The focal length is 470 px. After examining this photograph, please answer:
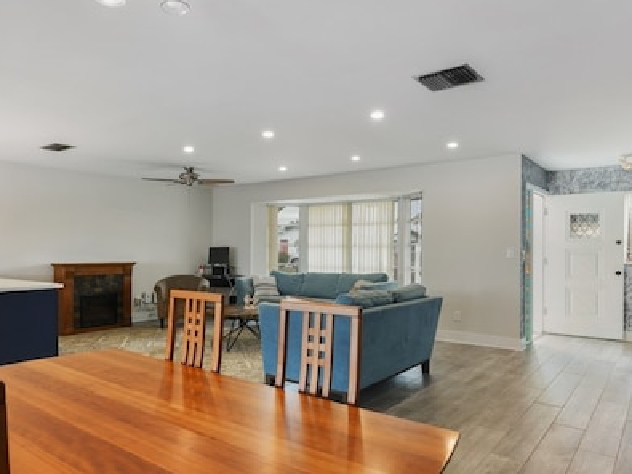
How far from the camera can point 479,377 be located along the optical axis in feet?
14.9

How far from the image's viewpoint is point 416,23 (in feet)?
8.12

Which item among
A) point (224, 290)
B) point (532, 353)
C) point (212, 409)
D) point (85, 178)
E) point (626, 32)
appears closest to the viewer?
point (212, 409)

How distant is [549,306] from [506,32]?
5416mm

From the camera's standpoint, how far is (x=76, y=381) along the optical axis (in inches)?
69.5

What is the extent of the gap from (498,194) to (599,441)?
344cm

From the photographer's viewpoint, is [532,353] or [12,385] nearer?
[12,385]

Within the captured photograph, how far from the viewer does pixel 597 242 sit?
6611mm

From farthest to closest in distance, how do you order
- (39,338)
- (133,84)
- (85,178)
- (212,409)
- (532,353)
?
(85,178) → (532,353) → (39,338) → (133,84) → (212,409)

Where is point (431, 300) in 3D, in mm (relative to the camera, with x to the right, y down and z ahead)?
(1119, 623, 4615)

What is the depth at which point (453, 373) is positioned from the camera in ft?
15.3

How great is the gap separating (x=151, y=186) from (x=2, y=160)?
2.31 metres

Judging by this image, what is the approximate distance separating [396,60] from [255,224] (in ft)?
19.6

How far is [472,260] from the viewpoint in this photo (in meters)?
6.17

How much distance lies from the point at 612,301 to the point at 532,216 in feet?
5.17

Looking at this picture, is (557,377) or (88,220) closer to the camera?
(557,377)

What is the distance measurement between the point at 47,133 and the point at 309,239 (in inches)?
187

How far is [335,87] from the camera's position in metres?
3.42

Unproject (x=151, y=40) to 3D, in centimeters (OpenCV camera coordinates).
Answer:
(-93, -110, 265)

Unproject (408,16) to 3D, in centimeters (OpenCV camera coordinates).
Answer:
(46, -110, 241)

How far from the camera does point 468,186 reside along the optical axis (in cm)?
621

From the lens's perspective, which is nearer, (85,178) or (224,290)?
(85,178)

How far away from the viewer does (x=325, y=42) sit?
2.69m
